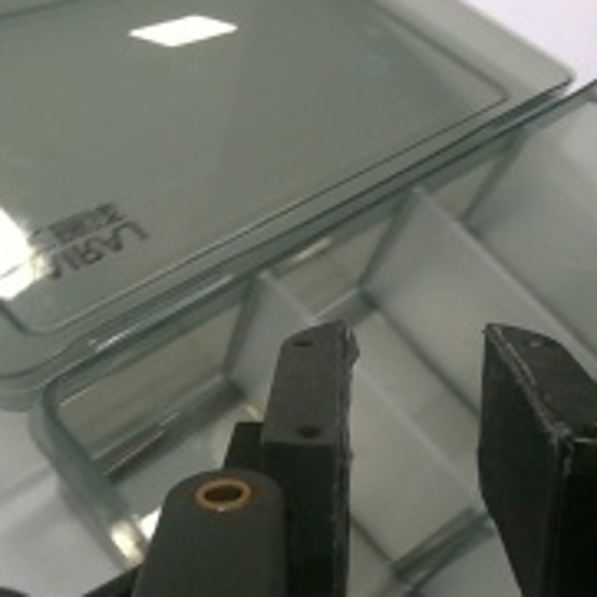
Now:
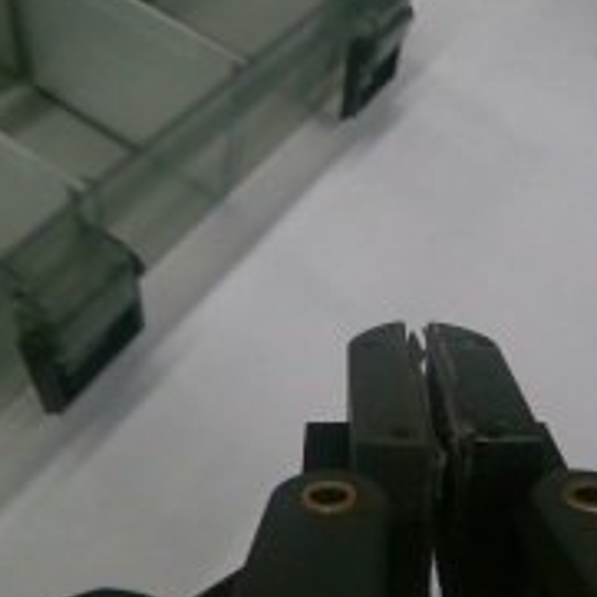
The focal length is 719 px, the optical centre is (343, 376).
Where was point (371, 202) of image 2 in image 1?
out of view
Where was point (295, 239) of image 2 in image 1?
out of view
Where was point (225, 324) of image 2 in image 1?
out of view
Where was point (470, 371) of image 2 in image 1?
on the gripper
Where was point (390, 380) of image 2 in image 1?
on the gripper
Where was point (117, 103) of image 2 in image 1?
out of view
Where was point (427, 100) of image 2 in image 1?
out of view
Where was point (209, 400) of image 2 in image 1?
out of view
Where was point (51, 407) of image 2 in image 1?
out of view
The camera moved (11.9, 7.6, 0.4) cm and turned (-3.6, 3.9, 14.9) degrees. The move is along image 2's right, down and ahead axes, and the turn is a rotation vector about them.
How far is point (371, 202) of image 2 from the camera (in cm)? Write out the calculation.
Match in image 1: out of view, so can't triangulate
Depth ≈ 20.0 cm
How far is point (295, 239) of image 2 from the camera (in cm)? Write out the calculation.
Match in image 1: out of view, so can't triangulate
Depth ≈ 18.6 cm
